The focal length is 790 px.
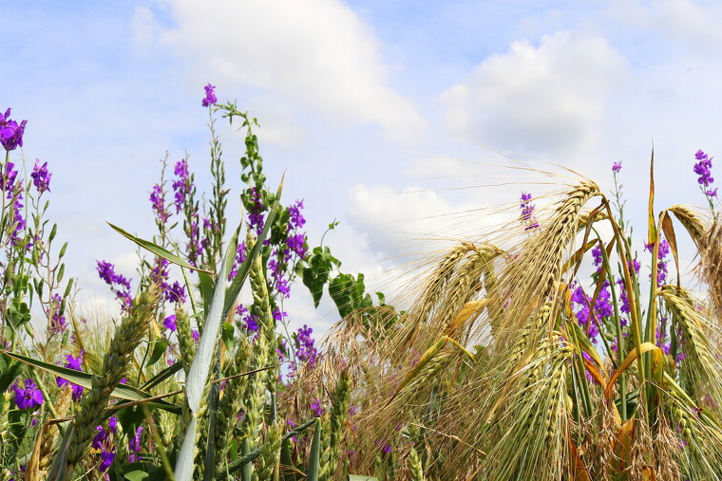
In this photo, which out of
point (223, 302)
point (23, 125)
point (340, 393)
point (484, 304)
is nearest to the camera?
point (223, 302)

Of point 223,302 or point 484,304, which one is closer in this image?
point 223,302

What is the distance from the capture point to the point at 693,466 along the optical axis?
158 cm

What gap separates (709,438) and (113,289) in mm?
3934

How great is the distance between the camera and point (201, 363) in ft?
2.61

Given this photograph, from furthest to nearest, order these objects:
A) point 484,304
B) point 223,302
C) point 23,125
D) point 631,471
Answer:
point 23,125
point 484,304
point 631,471
point 223,302

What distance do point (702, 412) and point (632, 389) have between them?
41cm

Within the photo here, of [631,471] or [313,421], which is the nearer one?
[313,421]

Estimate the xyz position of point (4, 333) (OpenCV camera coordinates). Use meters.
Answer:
(-1.29, 0.34, 3.04)

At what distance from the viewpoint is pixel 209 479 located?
1011 millimetres

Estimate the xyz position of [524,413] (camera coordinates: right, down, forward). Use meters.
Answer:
(0.30, 0.32, 1.44)

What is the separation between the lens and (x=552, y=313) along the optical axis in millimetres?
1583

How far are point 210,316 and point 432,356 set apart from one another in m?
1.13

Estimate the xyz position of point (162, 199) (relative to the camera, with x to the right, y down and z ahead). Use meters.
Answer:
(-1.37, -0.28, 5.69)

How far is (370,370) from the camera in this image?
2062 mm

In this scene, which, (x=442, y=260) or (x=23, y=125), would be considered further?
(x=23, y=125)

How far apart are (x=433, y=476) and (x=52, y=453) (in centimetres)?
118

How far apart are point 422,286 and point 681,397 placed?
691 mm

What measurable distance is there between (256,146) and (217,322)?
2897 millimetres

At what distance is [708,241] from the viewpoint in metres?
1.63

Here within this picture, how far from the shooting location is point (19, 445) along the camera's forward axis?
219 centimetres

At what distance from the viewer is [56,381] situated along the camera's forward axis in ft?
7.07

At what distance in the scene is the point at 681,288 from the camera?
1.93 meters
